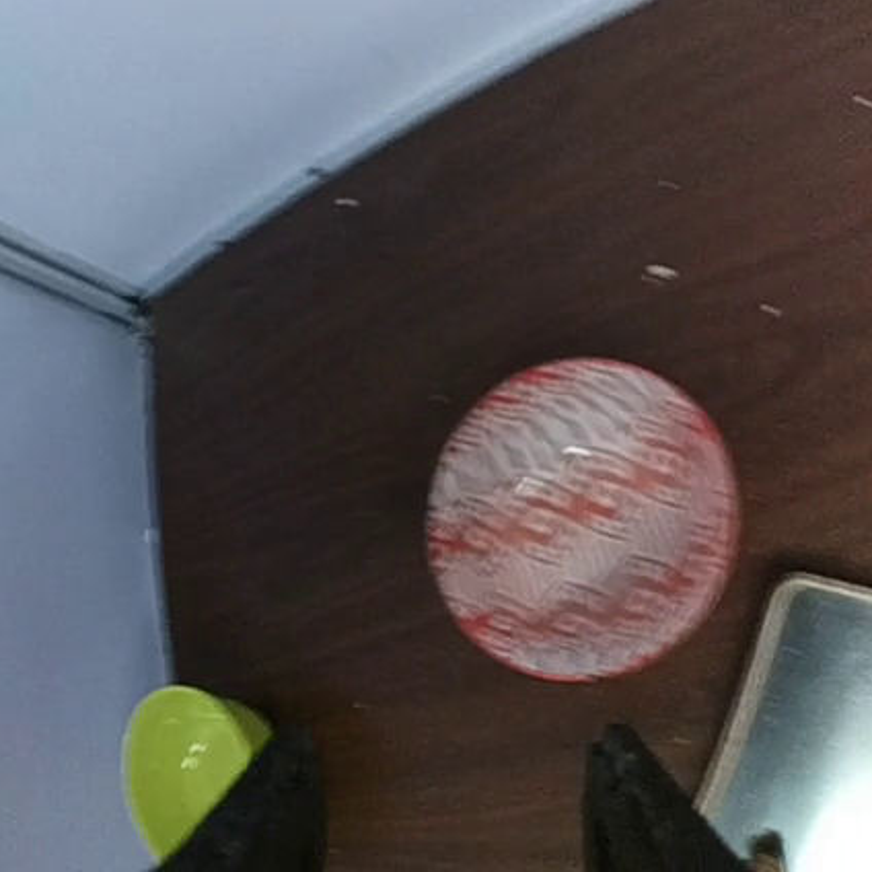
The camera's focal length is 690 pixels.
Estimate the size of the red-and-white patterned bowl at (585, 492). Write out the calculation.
Physical size ≈ 11.8 cm
Opposite edges: (583, 358), (583, 679)
Size in the image = 679 − 358 = 321 px
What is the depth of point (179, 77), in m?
0.382
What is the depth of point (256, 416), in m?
0.421
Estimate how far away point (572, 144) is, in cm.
35.6
